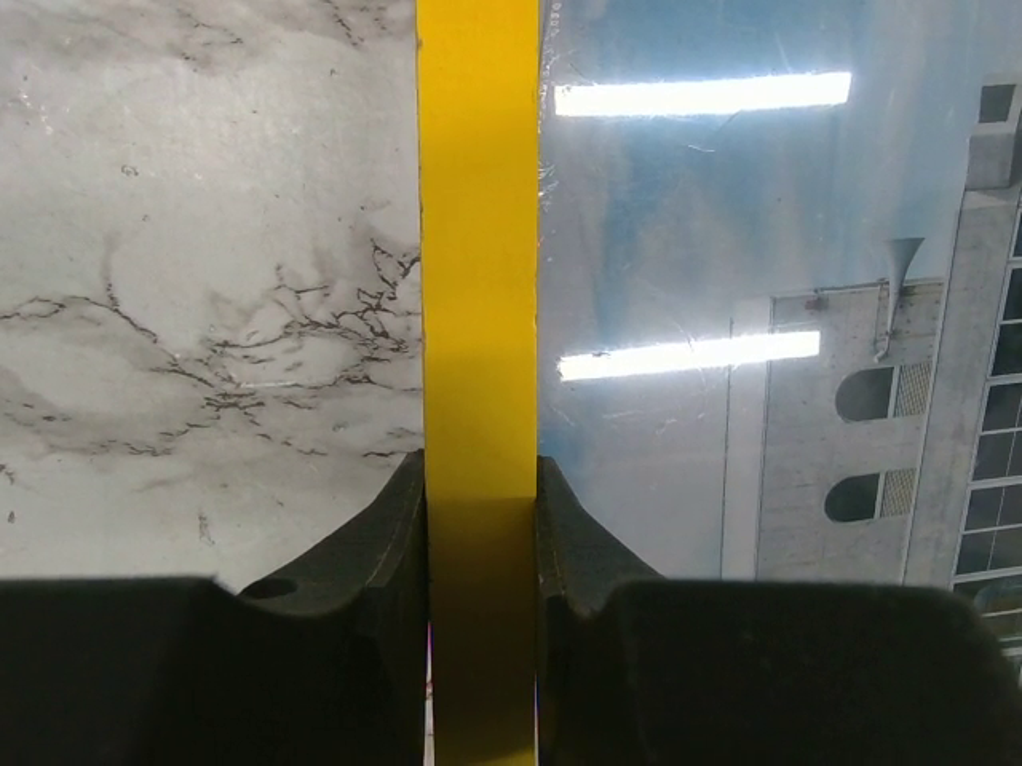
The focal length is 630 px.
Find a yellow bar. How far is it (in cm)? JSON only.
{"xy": [476, 43], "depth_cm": 9.6}
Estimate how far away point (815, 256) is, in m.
0.170
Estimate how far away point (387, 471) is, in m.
0.179
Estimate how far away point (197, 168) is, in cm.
14.8
